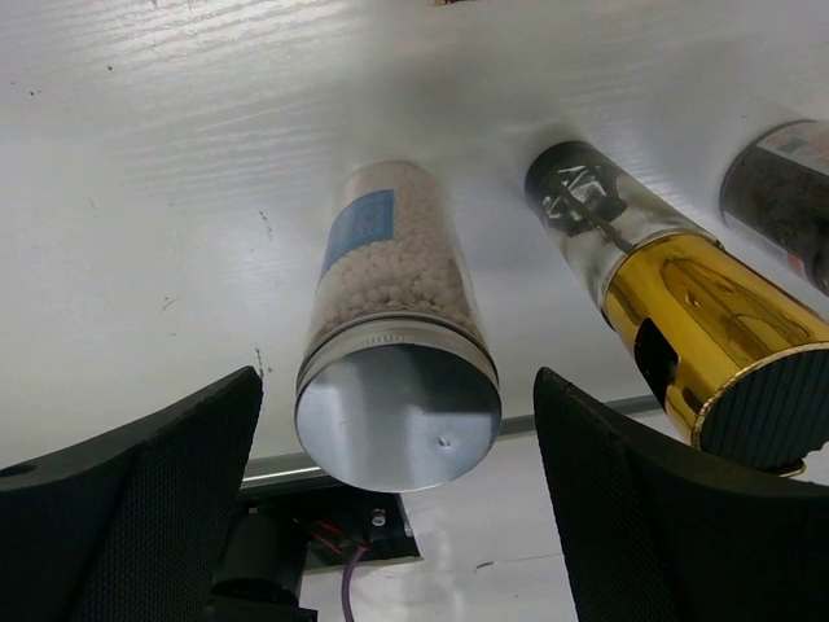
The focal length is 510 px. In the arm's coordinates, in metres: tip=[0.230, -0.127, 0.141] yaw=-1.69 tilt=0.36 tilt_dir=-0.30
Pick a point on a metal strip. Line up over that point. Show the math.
Metal strip: at (294, 467)
Going straight down, the gripper lands at: (393, 372)
Gap right in the image ~ -0.071 m
Gap up in the image ~ -0.185 m
Image right, in the arm's axes = (cos(yaw), sin(yaw)) = (cos(-1.69), sin(-1.69)) = (-0.119, -0.993)
Image up, in the arm's axes = (-sin(yaw), cos(yaw)) = (0.993, -0.119)
Move = gap right * image right + gap up * image up = -0.071 * (-0.119, -0.993) + (-0.185) * (0.993, -0.119) = (-0.175, 0.093) m
New position = tip + move = (0.230, -0.127) + (-0.175, 0.093) = (0.055, -0.034) m
Length of the move = sqrt((-0.175)**2 + 0.093**2) = 0.198 m
Lined up before moving (within 0.02 m)? 0.198 >= 0.02, so no
